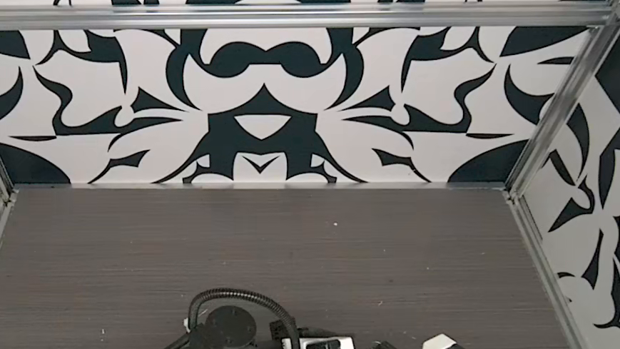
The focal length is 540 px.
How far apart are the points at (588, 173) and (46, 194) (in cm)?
113.8
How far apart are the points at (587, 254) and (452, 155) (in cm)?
34.5
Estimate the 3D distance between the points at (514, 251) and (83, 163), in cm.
98.1
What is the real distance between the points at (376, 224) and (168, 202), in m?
0.47
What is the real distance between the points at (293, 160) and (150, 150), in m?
0.33
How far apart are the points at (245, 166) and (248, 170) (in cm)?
1.5
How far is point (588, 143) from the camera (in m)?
1.05
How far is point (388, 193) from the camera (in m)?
1.26
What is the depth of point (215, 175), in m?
1.27
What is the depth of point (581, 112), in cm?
107.0
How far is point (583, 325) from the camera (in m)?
1.06
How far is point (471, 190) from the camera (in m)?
1.26
